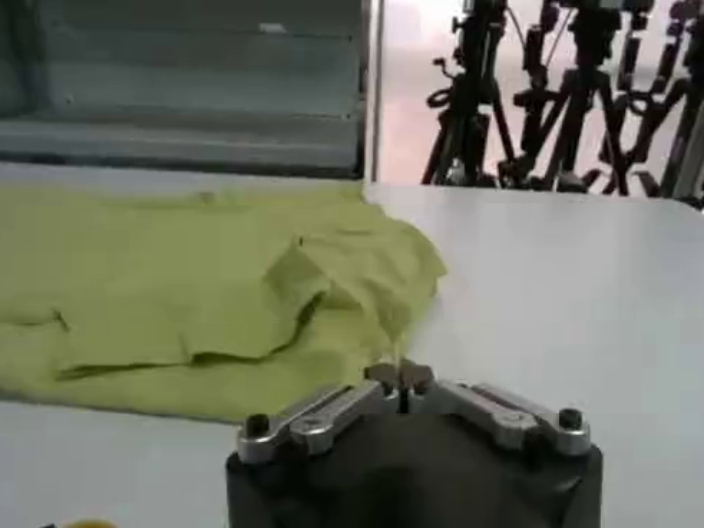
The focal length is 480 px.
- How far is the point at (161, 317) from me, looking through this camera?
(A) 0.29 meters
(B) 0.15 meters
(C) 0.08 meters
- A
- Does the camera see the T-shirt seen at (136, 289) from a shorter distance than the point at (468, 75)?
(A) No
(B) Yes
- B
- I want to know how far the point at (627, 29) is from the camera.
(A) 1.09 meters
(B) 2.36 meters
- A
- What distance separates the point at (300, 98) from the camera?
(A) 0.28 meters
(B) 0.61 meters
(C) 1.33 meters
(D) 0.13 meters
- C
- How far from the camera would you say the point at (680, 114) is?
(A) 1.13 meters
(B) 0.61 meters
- A
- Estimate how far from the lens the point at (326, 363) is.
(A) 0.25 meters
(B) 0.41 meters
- A
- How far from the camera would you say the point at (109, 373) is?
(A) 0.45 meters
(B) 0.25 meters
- B
